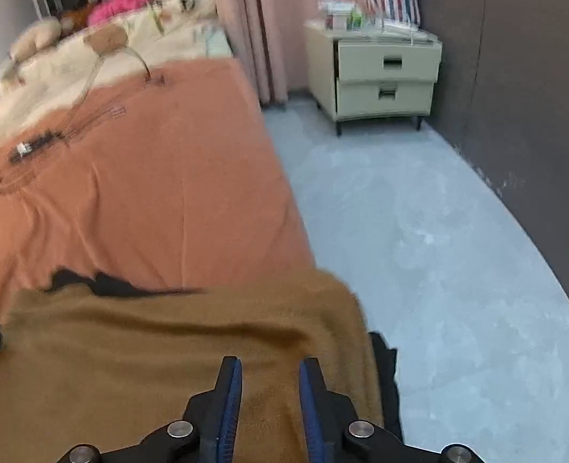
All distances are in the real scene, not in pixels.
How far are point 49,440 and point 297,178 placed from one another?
1135mm

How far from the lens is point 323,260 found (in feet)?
3.069

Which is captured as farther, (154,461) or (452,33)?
(452,33)

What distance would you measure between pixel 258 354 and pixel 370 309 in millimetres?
653

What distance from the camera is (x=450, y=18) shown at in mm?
1164

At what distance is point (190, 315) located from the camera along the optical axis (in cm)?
23.4

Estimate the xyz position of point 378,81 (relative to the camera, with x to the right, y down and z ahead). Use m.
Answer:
(0.400, -0.652, 1.335)

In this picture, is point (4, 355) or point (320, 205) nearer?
point (4, 355)

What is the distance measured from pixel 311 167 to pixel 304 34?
28.31 inches

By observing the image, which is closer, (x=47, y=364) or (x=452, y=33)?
(x=47, y=364)

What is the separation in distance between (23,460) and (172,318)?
0.569 ft

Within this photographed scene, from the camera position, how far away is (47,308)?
251mm

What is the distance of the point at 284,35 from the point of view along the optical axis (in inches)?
56.06

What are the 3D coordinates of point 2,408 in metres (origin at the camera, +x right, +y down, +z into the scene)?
(-0.239, 0.137, 0.183)

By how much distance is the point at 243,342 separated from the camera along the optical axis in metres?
0.219

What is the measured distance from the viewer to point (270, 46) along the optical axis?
1.427 meters

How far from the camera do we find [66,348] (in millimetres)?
222

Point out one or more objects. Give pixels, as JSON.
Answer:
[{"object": "grey floor", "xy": [434, 271]}]
